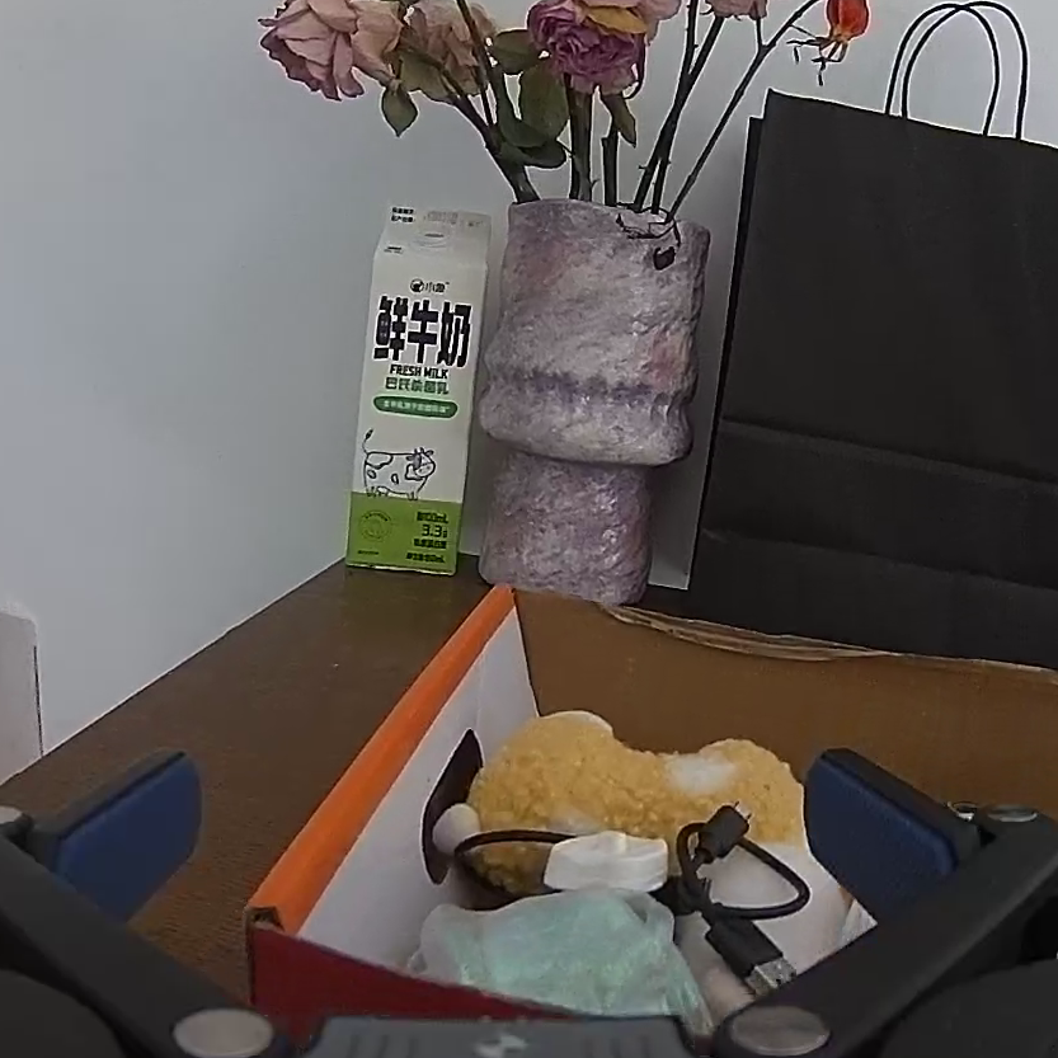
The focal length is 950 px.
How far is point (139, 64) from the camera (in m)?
0.692
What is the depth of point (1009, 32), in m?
0.539
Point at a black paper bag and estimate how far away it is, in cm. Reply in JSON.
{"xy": [939, 318], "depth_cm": 50.3}
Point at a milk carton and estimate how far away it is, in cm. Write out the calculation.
Position in the image: (423, 341)
Edges: (398, 568), (437, 211)
Size in the image = √((437 − 398)² + (568 − 211)²) = 359 px
True size ≈ 23.2 cm
Depth = focal length × true size ÷ size in the image = 950 × 23.2 ÷ 359 = 61.4 cm
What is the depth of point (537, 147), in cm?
52.7
